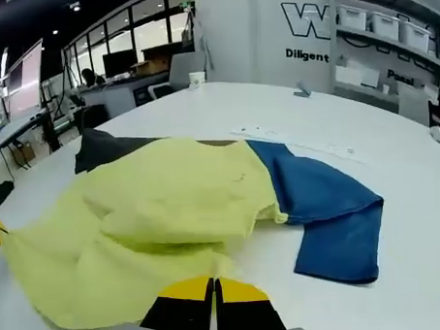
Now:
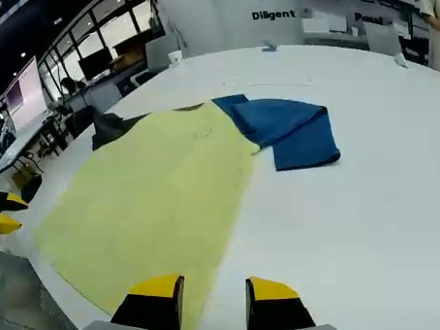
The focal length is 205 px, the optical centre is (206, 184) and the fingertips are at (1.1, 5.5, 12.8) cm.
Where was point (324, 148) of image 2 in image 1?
[365, 259]
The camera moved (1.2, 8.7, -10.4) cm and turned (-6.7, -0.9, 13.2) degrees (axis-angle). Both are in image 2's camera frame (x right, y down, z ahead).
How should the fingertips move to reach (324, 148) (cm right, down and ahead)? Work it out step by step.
In image 1: (365, 259)
Lens distortion: too large to triangulate
Depth ≈ 24.3 cm
Right of the camera ≈ 16.0 cm
Down from the camera ≈ -4.9 cm
From the fingertips = (right, down, depth) − fingertips = (16.0, -4.9, 24.3) − (1.1, 5.5, 12.8) = (14.9, -10.4, 11.5) cm
Between the fingers? no
